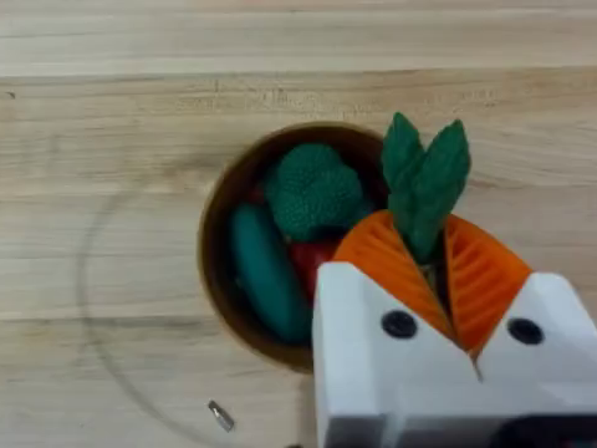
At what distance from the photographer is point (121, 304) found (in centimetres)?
32.2

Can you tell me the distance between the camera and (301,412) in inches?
12.34

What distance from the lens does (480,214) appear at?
0.331 metres

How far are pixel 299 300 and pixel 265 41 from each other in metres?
0.198

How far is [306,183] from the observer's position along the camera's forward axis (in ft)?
0.918

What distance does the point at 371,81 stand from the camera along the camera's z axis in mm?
342

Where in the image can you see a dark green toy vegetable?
(425, 181)

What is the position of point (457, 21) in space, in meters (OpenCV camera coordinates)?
(0.122, -0.155, 0.349)

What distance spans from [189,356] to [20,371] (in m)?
0.118

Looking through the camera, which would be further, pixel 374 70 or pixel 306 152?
pixel 374 70

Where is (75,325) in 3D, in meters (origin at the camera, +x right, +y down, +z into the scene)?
(-0.158, 0.072, 0.320)

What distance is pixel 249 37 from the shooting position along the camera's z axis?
13.60 inches

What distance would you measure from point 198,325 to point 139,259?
2.50 inches

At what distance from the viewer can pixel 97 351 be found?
0.318 m

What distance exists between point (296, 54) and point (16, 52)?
0.692 ft

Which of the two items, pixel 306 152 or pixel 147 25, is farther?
pixel 147 25

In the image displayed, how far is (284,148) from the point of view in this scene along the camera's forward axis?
0.949 feet
